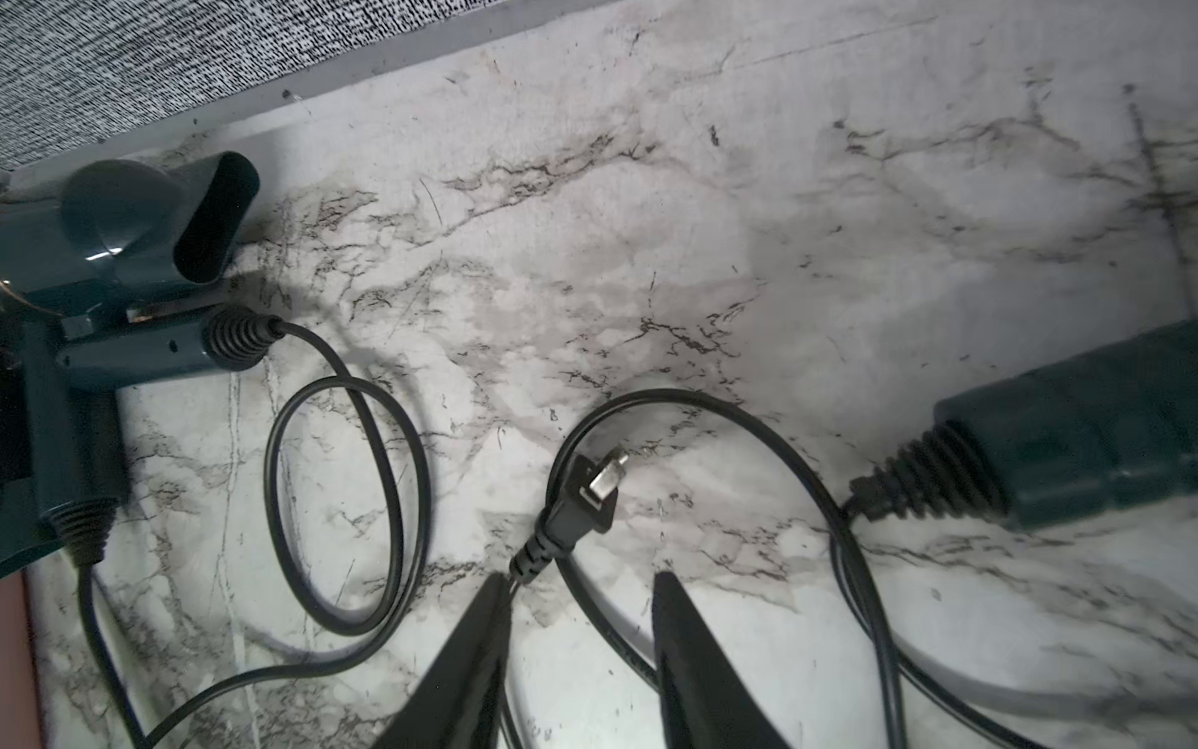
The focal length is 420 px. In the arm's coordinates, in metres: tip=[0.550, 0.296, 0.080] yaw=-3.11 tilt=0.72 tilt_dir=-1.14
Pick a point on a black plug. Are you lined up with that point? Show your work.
Black plug: at (580, 510)
Spot straight below the gripper: (640, 545)
Gap right in the image ≈ -0.014 m
Gap up in the image ≈ 0.013 m
Image right, in the arm's axes = (cos(yaw), sin(yaw)) = (cos(-3.11), sin(-3.11)) = (-1.000, -0.032)
Image up, in the arm's axes = (-sin(yaw), cos(yaw)) = (0.032, -1.000)
Move = gap right * image right + gap up * image up = -0.014 * (-1.000, -0.032) + 0.013 * (0.032, -1.000) = (0.014, -0.013) m
Target = tip + move = (0.550, 0.296) + (0.014, -0.013) = (0.564, 0.283) m
Length of the move = sqrt(0.014^2 + (-0.013)^2) = 0.019 m
Lined up (within 0.02 m)? 0.019 < 0.02, so yes
